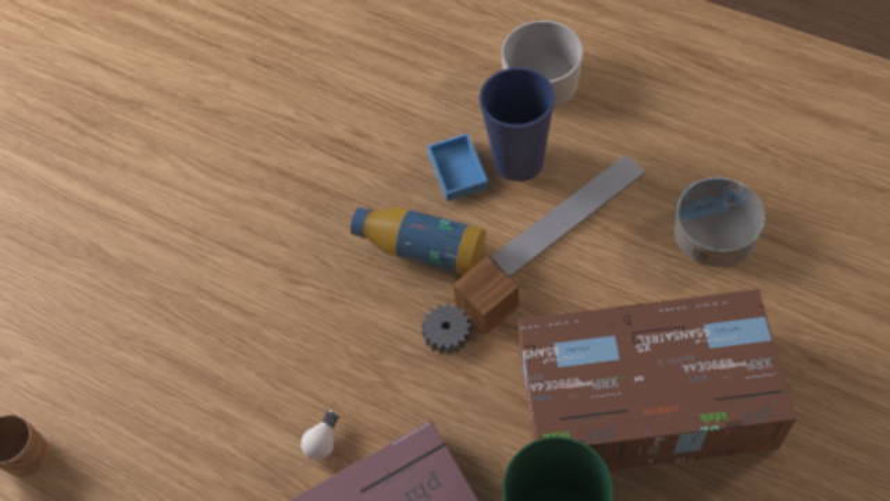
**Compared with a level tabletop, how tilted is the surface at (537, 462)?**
89°

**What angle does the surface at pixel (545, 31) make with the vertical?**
2°

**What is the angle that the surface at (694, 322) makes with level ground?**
0°

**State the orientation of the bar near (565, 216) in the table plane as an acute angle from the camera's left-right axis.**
39°

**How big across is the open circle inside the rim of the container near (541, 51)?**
8.2 centimeters

